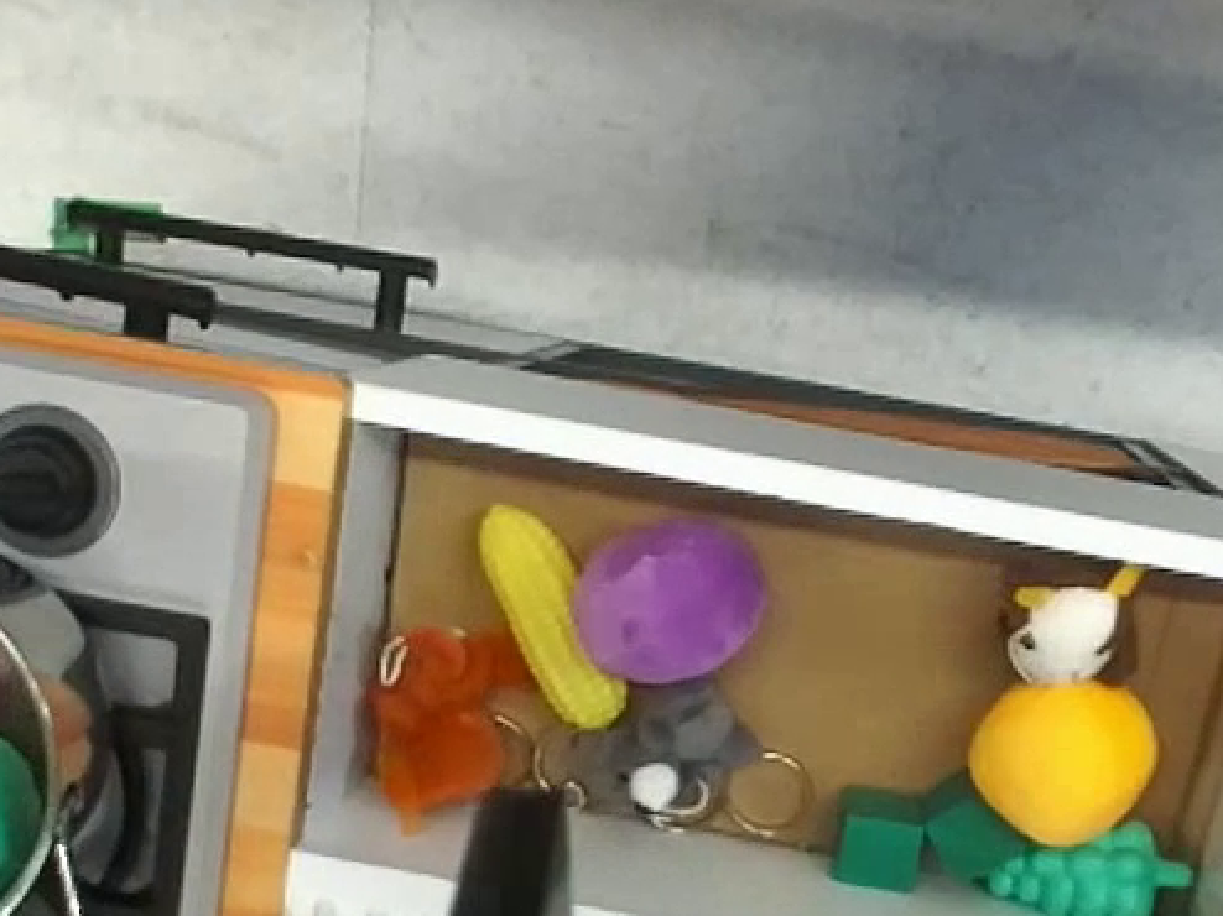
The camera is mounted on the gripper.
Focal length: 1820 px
**Question:** Tap the purple plush toy at <672, 578> on its right side, camera view. Does the purple plush toy at <672, 578> end up closer or farther, relative to the orange toy at <441, 677>?
**Answer:** closer

**Question:** To correct an aim that landed on the orange toy at <441, 677> when the purple plush toy at <672, 578> was the target, which way in the image should it move, left or right?
**Answer:** right

